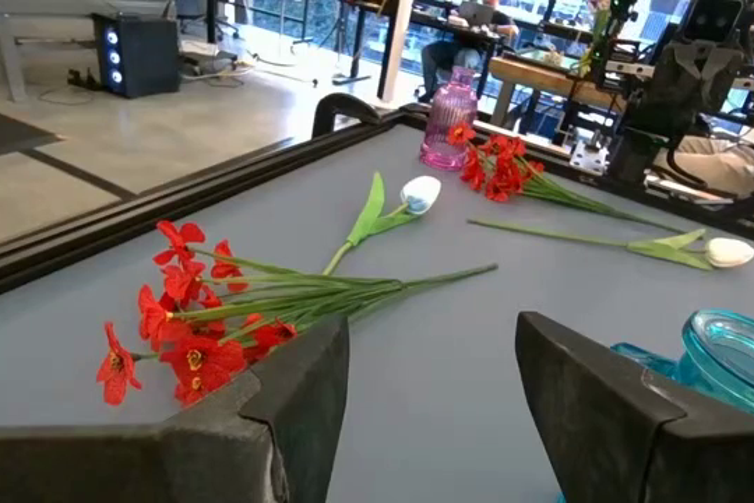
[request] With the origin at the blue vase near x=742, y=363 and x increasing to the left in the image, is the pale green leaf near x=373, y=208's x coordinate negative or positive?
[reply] positive
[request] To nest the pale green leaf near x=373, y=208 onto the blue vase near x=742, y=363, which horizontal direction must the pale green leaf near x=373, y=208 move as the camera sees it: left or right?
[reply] right
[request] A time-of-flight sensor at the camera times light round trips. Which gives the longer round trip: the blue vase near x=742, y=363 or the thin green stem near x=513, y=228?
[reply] the thin green stem
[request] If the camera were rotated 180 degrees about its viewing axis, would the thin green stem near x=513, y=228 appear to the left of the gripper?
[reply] yes
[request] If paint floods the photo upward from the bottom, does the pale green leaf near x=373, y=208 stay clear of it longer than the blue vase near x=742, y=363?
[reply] yes
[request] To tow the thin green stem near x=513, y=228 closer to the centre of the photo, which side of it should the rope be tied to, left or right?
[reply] left
